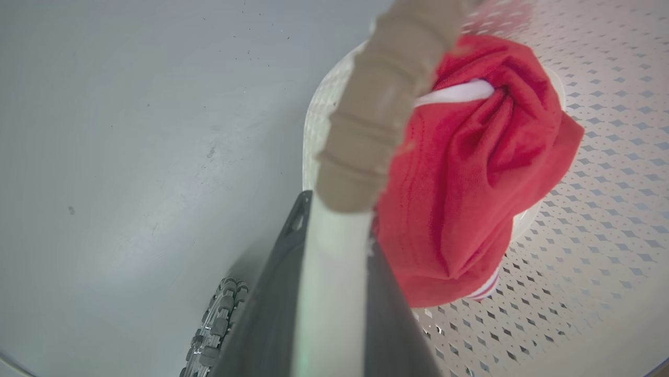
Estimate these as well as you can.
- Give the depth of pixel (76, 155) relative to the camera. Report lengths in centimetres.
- 39.4 centimetres.
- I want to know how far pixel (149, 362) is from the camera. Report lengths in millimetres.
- 492 millimetres.
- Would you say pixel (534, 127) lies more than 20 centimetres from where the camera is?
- No.
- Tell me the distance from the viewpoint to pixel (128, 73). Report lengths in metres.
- 0.386 metres.
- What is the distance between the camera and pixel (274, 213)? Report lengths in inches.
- 18.8 inches.
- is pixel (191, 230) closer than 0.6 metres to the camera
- Yes.
